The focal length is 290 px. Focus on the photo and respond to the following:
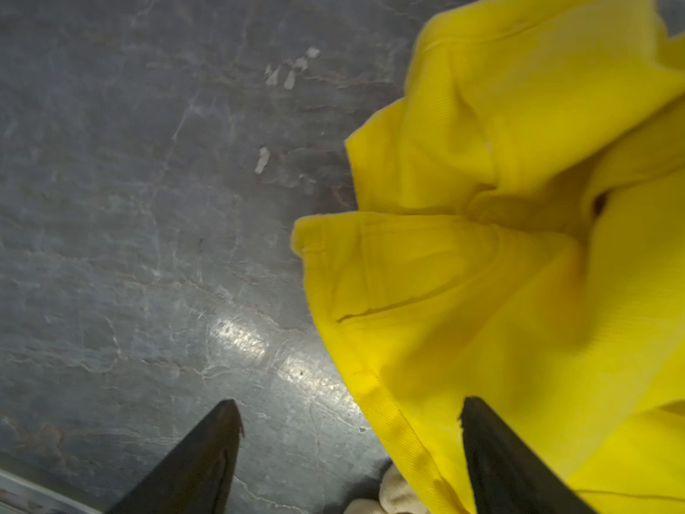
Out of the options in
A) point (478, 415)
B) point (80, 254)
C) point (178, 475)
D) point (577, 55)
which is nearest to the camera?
point (178, 475)

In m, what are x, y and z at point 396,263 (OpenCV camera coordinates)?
(0.027, 0.003, 0.143)

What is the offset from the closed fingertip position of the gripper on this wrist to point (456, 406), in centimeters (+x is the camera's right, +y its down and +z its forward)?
(5.0, 1.2, 3.2)

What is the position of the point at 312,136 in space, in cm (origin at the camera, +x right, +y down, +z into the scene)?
(-1.9, -7.1, 18.0)

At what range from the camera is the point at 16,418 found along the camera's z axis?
0.180m

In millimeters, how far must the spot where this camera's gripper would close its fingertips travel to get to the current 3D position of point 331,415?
114

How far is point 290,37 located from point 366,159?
0.087 m

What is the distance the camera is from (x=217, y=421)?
8.3cm

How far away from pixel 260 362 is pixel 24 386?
14.5cm

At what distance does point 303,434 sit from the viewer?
0.197 m

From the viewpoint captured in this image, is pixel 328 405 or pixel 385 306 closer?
pixel 385 306

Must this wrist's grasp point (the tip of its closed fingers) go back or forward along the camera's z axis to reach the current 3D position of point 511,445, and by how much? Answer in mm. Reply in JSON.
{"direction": "back", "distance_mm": 22}

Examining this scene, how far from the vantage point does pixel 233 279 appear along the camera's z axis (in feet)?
0.601

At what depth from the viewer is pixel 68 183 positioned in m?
0.170

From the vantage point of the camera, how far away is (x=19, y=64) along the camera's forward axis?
0.162 metres

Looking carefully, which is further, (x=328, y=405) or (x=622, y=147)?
(x=328, y=405)

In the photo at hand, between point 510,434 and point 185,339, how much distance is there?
0.180m

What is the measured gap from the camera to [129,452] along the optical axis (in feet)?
0.617

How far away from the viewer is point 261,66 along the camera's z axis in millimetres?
173

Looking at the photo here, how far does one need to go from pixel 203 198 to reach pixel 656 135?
8.50 inches

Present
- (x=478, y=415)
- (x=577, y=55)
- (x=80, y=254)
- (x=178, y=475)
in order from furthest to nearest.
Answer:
1. (x=80, y=254)
2. (x=577, y=55)
3. (x=478, y=415)
4. (x=178, y=475)

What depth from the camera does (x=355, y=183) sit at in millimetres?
170

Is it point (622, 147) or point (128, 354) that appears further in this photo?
point (128, 354)

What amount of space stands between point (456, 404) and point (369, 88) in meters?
0.172

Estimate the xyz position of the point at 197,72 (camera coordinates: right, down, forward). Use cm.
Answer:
(-8.7, -10.3, 17.0)

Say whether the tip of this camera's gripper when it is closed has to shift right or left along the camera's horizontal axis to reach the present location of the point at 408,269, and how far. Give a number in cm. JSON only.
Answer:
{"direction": "right", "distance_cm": 3.3}
